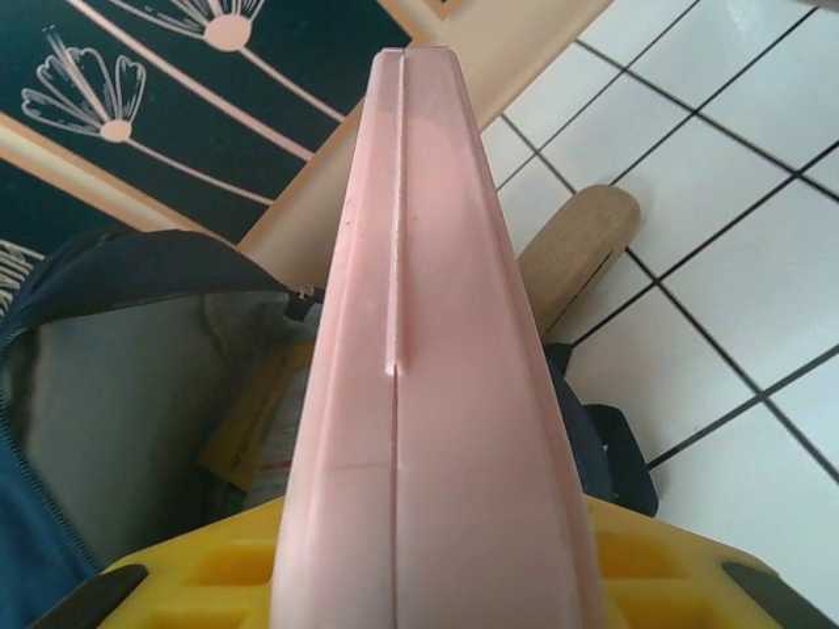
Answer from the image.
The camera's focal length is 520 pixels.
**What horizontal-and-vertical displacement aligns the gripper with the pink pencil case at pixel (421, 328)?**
Left by 0.2 centimeters / up by 3.9 centimeters

